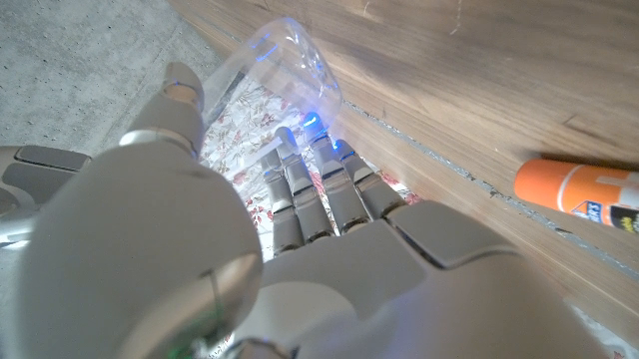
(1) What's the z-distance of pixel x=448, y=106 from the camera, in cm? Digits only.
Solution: 17.2
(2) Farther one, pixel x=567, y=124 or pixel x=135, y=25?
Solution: pixel x=135, y=25
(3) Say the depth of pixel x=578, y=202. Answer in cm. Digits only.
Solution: 12.2
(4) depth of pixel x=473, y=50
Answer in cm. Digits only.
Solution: 12.0
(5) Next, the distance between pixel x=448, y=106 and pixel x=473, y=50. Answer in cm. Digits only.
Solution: 5.7
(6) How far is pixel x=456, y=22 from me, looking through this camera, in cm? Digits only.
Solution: 11.3
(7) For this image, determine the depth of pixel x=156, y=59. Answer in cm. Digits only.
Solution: 70.6
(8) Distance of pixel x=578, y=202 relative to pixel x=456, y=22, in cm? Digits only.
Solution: 11.1
